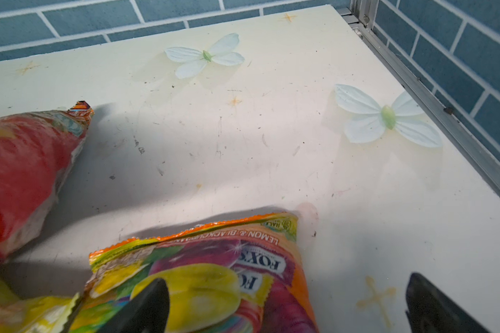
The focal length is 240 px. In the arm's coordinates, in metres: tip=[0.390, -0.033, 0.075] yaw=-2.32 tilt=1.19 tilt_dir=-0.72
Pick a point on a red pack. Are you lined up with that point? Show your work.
Red pack: at (5, 160)
Where the gripper would land, going straight down: (284, 303)
Gap right in the image ≈ -0.145 m
Gap up in the image ≈ 0.058 m
Image right, in the arm's axes = (cos(yaw), sin(yaw)) = (cos(-2.32), sin(-2.32)) = (-0.681, -0.732)
Image up, in the arm's axes = (-sin(yaw), cos(yaw)) = (0.732, -0.681)
Move = gap right * image right + gap up * image up = -0.145 * (-0.681, -0.732) + 0.058 * (0.732, -0.681) = (0.141, 0.067) m
Target = tip + move = (0.390, -0.033) + (0.141, 0.067) = (0.531, 0.034) m
Length of the move = sqrt(0.141^2 + 0.067^2) = 0.156 m
Lined up (within 0.02 m)? 0.156 >= 0.02, so no
